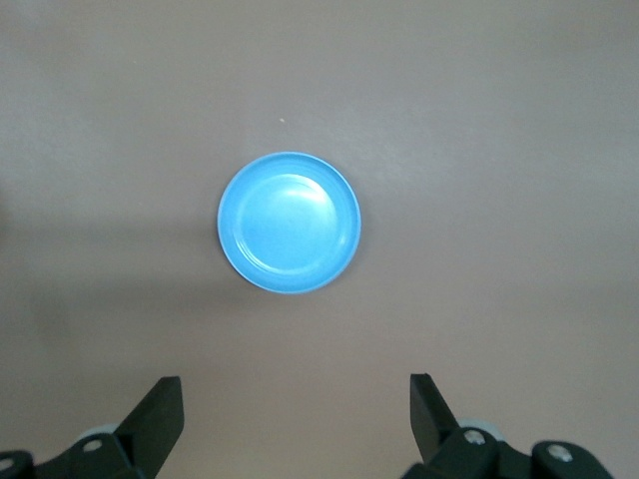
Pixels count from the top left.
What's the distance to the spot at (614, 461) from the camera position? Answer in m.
0.646m
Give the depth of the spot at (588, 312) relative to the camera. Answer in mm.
607mm
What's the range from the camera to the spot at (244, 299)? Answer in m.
0.566m
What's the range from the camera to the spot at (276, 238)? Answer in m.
0.549m
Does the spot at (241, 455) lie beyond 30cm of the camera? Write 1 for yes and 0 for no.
1
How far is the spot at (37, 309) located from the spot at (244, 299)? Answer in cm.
29.4cm
